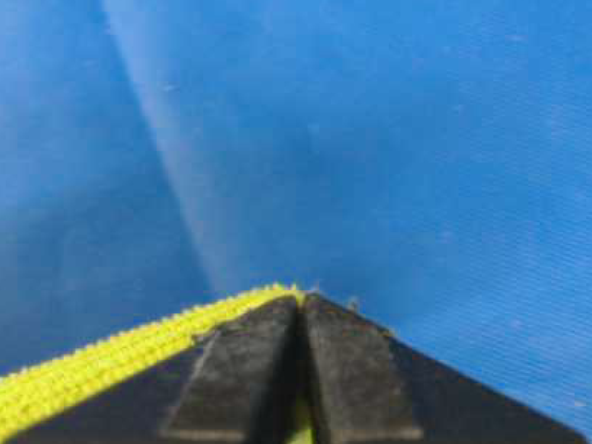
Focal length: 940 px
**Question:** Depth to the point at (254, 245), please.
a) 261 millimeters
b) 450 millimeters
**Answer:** a) 261 millimeters

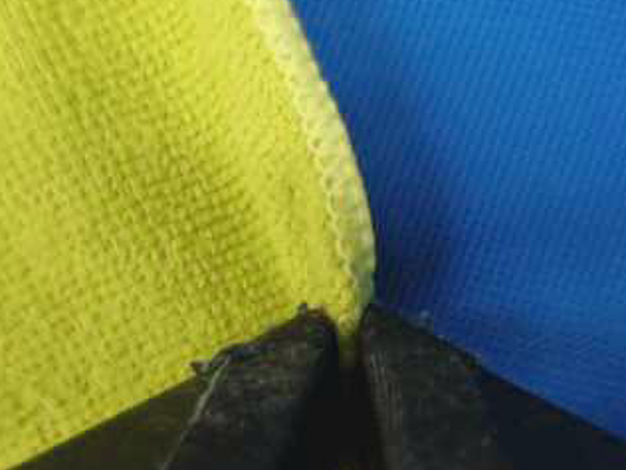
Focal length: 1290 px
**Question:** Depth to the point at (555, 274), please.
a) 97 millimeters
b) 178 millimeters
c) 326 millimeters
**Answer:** b) 178 millimeters

